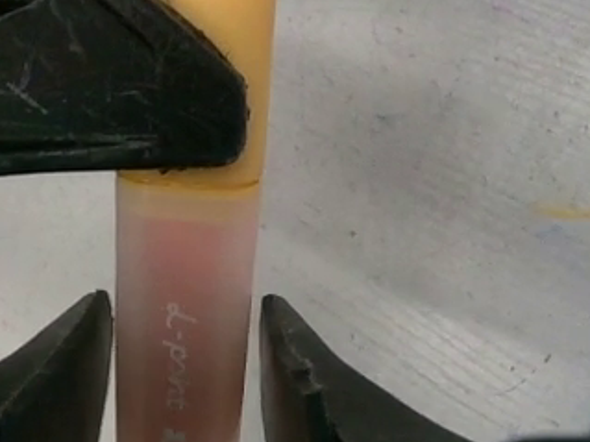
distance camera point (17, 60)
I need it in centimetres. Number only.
9.9
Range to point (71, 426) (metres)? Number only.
0.105
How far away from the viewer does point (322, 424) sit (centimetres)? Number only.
8.4
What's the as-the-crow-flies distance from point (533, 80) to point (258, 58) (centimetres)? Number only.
13.8
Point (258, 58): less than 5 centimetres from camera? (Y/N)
N.
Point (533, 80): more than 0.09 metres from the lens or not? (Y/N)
Y.
